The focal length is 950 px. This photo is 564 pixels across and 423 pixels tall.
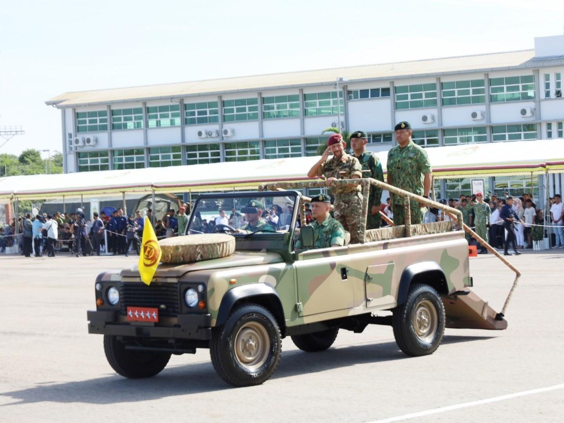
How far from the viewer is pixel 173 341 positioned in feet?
29.3

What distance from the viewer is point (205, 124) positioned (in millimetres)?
75169

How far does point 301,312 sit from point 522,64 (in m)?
55.8

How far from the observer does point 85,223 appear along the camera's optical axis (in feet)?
135

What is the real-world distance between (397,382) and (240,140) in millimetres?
65742

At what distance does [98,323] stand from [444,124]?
58.4m

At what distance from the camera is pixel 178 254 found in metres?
8.92

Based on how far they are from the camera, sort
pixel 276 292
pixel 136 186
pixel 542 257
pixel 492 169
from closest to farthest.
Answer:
pixel 276 292 < pixel 542 257 < pixel 492 169 < pixel 136 186

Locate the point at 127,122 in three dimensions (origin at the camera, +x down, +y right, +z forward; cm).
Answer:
(-734, -1272, 7840)

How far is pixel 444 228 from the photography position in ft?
37.4

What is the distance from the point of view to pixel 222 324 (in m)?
8.53

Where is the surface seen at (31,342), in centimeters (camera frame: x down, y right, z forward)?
(176, -337, 1281)

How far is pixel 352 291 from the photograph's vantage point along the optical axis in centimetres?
974

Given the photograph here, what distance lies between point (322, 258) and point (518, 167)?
23.0 metres

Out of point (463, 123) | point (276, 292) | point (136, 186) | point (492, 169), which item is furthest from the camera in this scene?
point (463, 123)

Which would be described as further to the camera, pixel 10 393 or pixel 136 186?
pixel 136 186

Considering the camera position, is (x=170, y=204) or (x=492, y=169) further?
(x=170, y=204)

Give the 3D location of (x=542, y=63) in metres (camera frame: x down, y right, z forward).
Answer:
(-9.51, 16.70, 60.98)

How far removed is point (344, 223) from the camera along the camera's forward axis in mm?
10394

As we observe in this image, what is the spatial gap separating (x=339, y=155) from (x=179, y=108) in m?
66.2

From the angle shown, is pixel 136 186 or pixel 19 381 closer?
pixel 19 381

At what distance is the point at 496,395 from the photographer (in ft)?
26.2

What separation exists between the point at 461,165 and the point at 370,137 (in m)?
35.9
